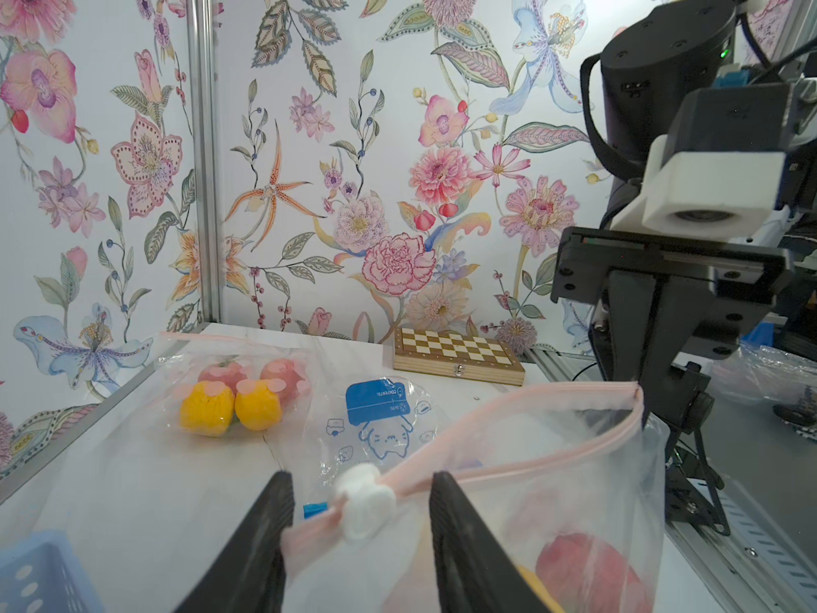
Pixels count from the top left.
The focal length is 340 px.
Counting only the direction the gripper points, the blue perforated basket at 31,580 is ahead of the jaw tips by 65 mm.
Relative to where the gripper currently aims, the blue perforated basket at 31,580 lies 225 mm left and 177 mm down.
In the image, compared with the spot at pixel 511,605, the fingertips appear higher.
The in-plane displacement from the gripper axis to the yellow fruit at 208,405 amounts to 187 mm left and 210 mm down.
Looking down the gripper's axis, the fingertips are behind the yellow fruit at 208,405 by 257 mm.
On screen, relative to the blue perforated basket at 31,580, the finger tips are higher.
